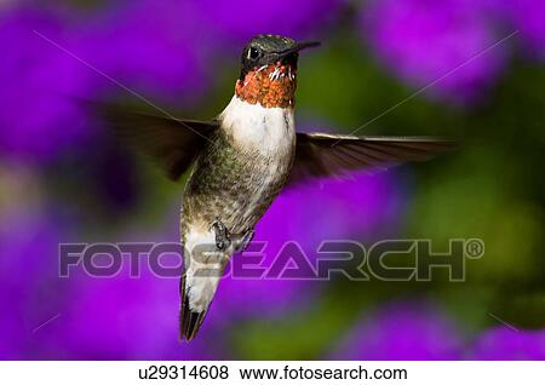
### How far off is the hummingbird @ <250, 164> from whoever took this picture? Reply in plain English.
The range from the camera to the hummingbird @ <250, 164> is 25 centimeters.

